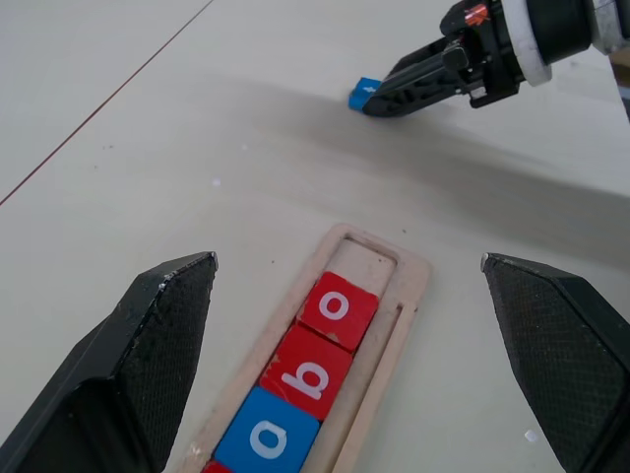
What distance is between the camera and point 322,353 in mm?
170

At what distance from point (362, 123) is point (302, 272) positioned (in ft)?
0.420

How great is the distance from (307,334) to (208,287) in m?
0.088

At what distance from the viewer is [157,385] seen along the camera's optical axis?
6.7 centimetres

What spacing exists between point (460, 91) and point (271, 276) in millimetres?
164

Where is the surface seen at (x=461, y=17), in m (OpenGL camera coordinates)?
(0.082, 0.123, -0.213)

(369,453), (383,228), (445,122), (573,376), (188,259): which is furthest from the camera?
(445,122)

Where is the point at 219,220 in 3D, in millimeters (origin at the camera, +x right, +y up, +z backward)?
(-52, 10, -212)

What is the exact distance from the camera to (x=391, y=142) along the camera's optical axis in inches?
10.24

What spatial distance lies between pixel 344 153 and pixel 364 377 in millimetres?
142

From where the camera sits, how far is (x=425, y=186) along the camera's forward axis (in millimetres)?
239

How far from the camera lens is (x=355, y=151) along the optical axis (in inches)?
9.92

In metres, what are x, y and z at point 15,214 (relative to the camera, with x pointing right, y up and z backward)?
(-0.155, 0.012, -0.199)

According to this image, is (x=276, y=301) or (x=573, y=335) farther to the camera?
(x=276, y=301)

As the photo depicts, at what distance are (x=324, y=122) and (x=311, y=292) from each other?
13.3cm

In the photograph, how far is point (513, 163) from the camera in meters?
0.260

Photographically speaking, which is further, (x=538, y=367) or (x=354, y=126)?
(x=354, y=126)

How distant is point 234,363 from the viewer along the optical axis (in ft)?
0.551

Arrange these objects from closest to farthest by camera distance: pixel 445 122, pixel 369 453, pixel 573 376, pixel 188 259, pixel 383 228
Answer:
pixel 573 376, pixel 188 259, pixel 369 453, pixel 383 228, pixel 445 122

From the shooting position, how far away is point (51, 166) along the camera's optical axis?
8.66 inches

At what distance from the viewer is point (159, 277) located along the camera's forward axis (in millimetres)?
74

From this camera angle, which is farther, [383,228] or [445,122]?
[445,122]

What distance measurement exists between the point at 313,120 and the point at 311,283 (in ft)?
0.421
